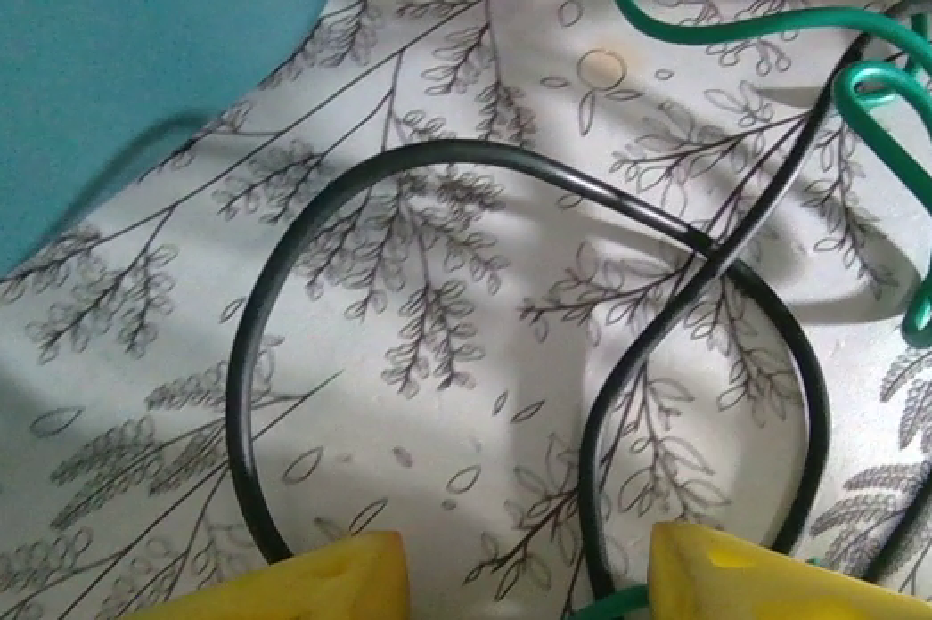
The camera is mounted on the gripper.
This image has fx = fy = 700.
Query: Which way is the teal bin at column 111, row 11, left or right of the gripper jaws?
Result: left
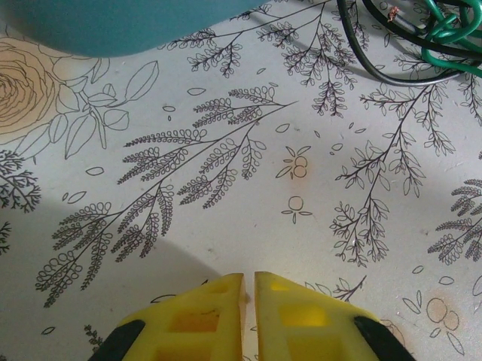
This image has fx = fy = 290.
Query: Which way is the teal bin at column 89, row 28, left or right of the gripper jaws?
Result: left
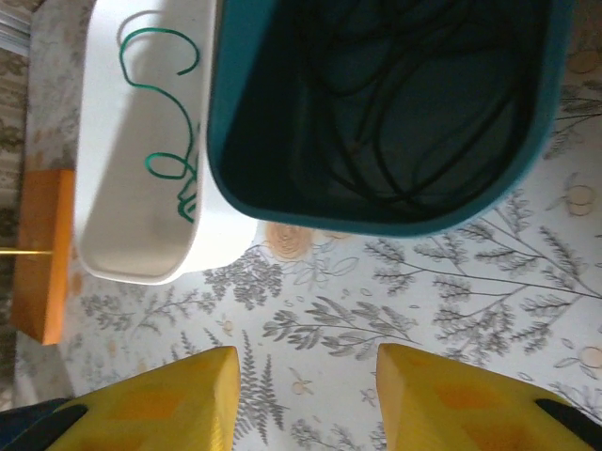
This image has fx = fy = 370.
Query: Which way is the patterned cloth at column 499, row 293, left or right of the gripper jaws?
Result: right
